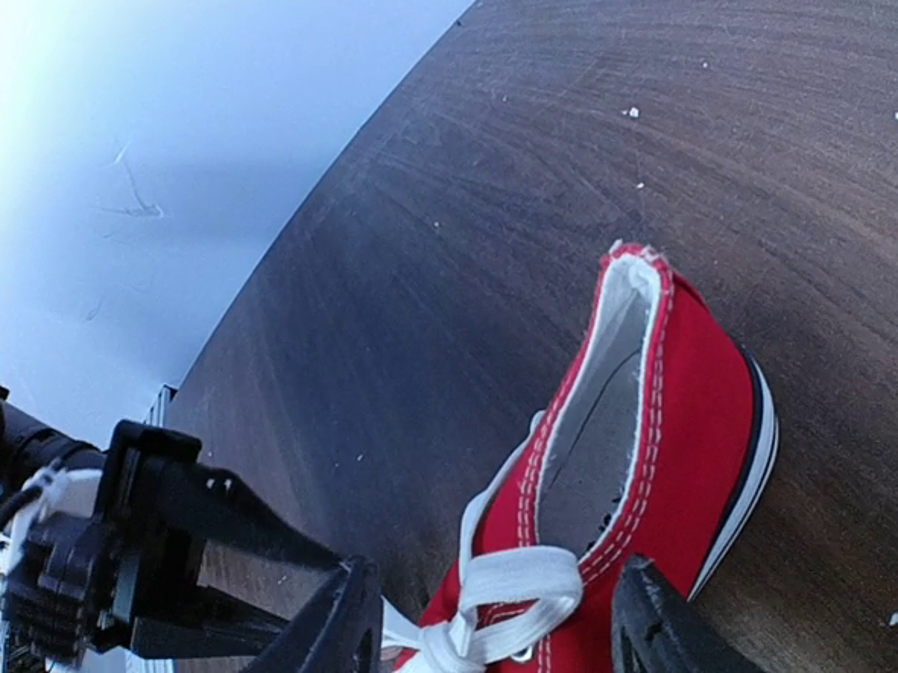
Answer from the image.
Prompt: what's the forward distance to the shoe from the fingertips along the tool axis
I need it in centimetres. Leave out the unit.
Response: 2.0

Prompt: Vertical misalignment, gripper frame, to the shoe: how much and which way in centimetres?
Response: 1.5 up

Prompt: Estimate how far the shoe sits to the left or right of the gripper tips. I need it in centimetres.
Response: 3.3 right

